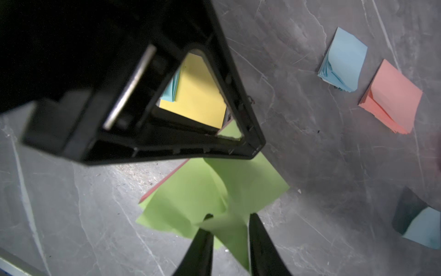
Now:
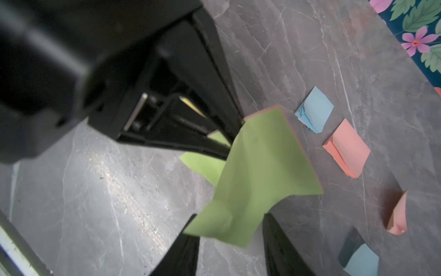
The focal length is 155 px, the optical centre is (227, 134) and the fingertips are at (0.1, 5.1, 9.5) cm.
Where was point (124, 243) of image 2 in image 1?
[163, 268]
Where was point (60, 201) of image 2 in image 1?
[88, 246]
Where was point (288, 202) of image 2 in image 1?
[326, 182]
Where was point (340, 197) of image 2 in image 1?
[387, 160]
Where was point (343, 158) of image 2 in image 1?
[388, 112]
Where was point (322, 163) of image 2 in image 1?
[360, 127]
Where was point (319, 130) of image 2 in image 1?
[353, 87]
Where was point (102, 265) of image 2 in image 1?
out of view
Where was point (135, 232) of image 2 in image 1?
[171, 256]
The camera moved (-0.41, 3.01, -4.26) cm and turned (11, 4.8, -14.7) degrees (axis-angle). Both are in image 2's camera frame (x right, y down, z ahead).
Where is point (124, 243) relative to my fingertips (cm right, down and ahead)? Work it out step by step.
Match in image 1: (163, 268)
Lens distortion: small
Without the rotation = (163, 268) rotated by (-11, -4.8, 14.7) degrees = (85, 311)
Shift in y = 311 - 243 = 68 px
Pixels from centre = 311 - 134 = 177 px
Depth = (focal length * move down - pixels from centre * move ahead) / shift = (155 * 3.01 - 177 * (-4.26)) / 68 = (466.55 - (-754.02)) / 68 = 1220.57 / 68 = 17.9 cm
Right of the camera: about -12.0 cm
Down from the camera: about 11.8 cm
From the fingertips = (right, down, depth) - fingertips = (-12.0, 11.8, 17.9) - (0.1, 5.1, 9.5) = (-12.1, 6.7, 8.4) cm
Between the fingers? no
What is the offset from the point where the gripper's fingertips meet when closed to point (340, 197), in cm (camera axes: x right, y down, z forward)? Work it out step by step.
Match in image 1: (387, 160)
Lens distortion: small, but non-square pixels can throw off triangulation
Depth: about 26.3 cm
Right of the camera: about 19.1 cm
Down from the camera: about 10.0 cm
From the fingertips = (right, down, depth) - fingertips = (19.1, 10.0, 26.3) - (0.1, 5.1, 9.5) = (19.0, 4.9, 16.8) cm
Between the fingers? no
